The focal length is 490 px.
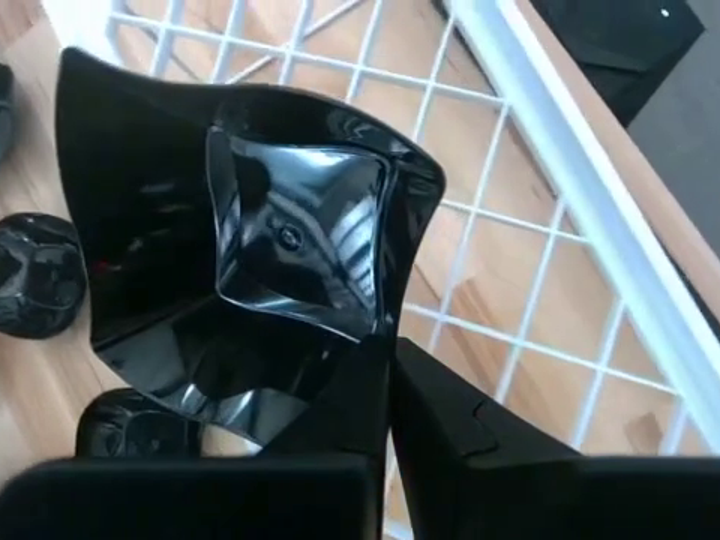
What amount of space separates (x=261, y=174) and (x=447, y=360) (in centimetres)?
20.2

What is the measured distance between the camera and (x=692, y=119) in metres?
1.042

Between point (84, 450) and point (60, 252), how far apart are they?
0.418ft

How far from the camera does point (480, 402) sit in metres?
0.074

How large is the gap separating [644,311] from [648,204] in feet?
0.504

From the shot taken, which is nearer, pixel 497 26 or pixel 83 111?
pixel 83 111

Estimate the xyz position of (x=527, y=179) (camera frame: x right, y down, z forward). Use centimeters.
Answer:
(9.4, -5.1, 28.0)

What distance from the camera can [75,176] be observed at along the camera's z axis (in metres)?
0.114

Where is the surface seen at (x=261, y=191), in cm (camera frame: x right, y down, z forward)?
(-2.3, -1.9, 11.6)

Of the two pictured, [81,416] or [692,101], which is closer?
[81,416]

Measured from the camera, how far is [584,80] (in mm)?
277

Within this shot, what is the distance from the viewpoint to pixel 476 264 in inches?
11.19

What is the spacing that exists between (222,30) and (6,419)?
0.309 metres

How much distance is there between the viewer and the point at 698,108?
3.414ft

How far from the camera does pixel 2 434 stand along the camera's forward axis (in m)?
0.340

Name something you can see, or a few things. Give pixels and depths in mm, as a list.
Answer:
- square black dish [288, 239]: 118 mm

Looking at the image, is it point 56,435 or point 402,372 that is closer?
point 402,372

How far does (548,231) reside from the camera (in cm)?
27.8
